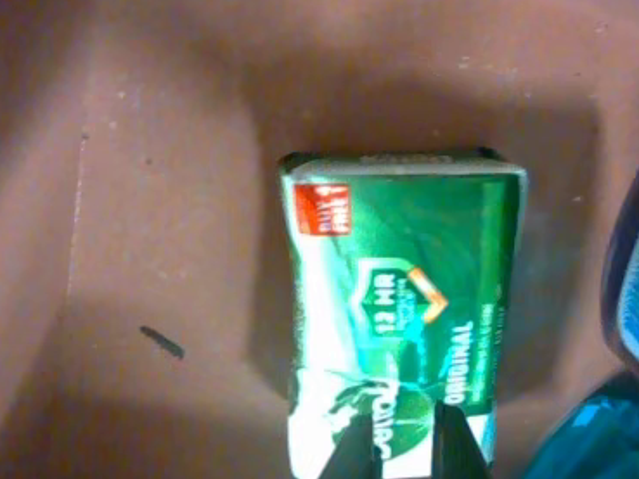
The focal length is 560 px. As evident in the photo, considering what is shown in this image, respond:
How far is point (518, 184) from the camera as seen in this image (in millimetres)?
122

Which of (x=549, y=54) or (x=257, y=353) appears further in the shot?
(x=257, y=353)

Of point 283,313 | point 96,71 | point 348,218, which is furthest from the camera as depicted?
point 283,313

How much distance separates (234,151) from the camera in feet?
0.49

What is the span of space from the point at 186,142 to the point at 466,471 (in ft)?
0.36

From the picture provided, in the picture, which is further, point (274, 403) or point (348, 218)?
point (274, 403)

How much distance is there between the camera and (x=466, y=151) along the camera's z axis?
13.9cm

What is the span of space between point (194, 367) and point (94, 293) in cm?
3.6

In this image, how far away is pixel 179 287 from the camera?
0.16m

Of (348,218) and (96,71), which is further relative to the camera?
(96,71)

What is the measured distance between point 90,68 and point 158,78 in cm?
1.6

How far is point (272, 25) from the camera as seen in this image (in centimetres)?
13.7

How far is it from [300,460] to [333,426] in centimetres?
1.8

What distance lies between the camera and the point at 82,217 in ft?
0.52

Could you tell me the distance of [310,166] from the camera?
12.4cm

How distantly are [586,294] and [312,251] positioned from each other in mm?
85

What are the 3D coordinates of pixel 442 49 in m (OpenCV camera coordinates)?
(0.030, -0.047, 0.135)

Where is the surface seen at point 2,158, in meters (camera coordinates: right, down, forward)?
(-0.062, -0.016, 0.119)

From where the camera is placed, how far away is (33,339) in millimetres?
155

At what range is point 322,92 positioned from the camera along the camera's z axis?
0.14 metres

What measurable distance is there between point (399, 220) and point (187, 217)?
0.06m

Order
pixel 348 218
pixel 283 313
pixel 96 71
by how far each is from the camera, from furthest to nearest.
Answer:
pixel 283 313
pixel 96 71
pixel 348 218

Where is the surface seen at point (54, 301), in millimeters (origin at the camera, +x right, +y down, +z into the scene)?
(-72, 17, 161)
